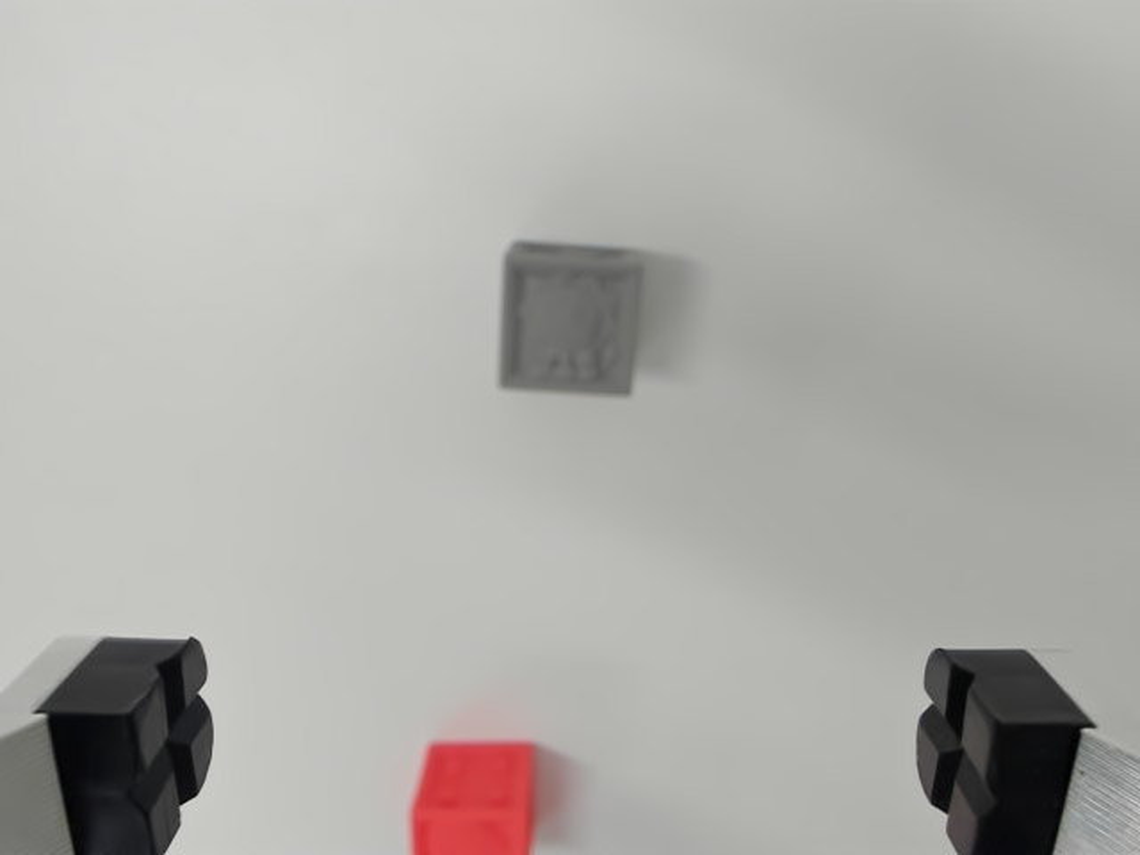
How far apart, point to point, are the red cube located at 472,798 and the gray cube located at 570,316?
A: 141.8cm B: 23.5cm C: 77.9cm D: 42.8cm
B

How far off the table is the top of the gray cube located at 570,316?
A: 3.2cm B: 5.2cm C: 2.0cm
B

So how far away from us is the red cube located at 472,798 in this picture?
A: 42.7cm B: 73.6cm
A

